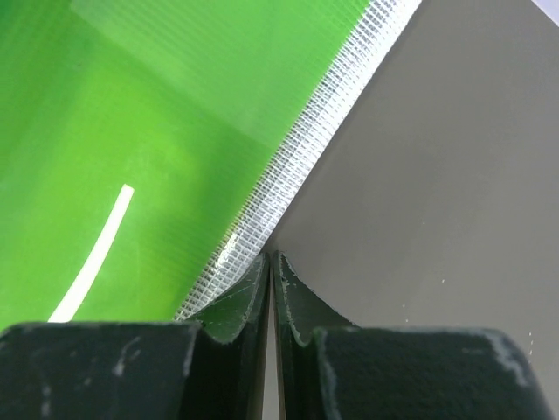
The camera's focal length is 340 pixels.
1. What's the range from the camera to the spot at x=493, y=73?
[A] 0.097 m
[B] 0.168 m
B
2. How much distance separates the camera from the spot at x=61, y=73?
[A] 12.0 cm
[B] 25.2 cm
A
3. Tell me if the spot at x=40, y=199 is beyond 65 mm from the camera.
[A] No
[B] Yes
B
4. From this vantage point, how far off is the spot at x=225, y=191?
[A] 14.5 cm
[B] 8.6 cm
A
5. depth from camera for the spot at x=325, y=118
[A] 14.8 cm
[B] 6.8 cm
A
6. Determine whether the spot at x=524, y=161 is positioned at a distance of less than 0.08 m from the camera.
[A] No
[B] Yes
A
